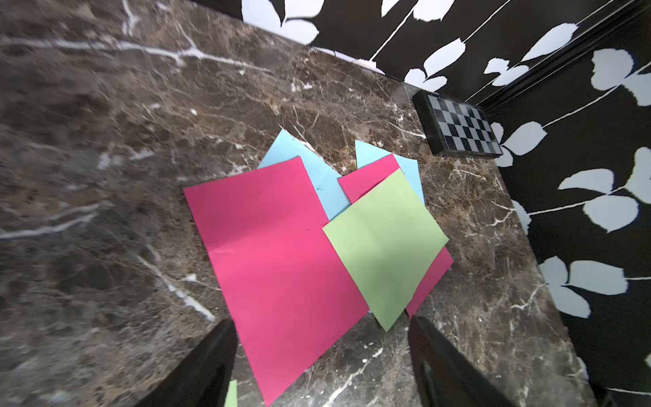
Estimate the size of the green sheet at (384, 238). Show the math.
Real span ~ 14.9 cm
Edges: (358, 199), (417, 286)
Apparent span = sqrt((417 - 358)**2 + (286 - 199)**2) = 105 px
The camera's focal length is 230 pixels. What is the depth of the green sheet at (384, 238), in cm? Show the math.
Depth = focal length * real span / apparent span = 230 * 14.9 / 105 = 32.6 cm
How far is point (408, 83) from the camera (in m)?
0.587
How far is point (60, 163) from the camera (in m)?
0.193
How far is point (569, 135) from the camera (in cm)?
58.6
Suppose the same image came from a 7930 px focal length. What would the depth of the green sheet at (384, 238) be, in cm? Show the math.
Depth = focal length * real span / apparent span = 7930 * 14.9 / 105 = 1125.3 cm
